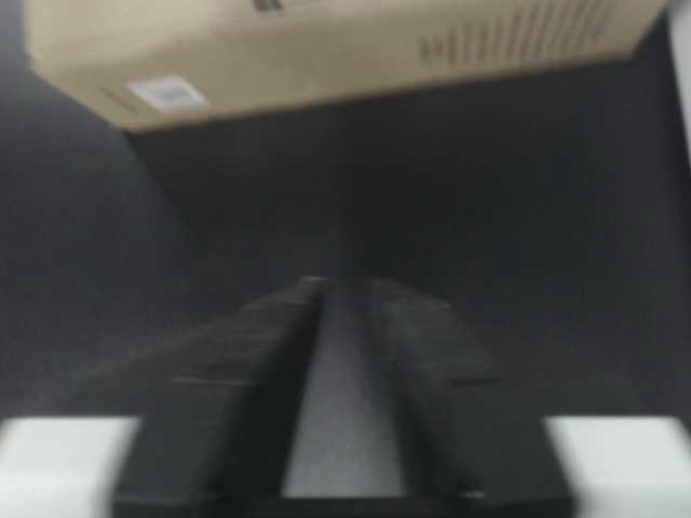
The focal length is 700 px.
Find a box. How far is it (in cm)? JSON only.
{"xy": [152, 64], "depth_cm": 23.4}
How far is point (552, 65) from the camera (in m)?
0.267
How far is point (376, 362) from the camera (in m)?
0.265
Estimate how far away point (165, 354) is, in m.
0.100
